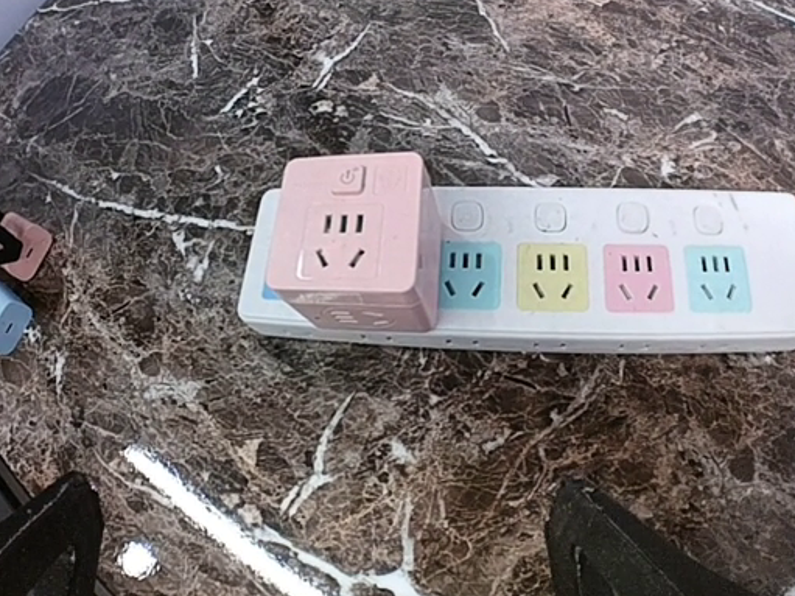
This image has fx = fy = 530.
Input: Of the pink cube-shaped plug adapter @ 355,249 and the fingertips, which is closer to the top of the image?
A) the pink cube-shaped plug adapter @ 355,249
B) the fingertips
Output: A
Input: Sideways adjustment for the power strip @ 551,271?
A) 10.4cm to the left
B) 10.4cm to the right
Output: B
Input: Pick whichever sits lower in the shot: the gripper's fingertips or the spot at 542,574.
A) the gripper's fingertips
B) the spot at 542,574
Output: B
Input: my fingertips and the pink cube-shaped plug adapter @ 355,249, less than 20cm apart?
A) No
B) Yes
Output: B
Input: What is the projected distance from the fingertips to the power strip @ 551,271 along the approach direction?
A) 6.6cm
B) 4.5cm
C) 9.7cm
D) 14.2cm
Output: D
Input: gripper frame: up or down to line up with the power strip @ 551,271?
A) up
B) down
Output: B
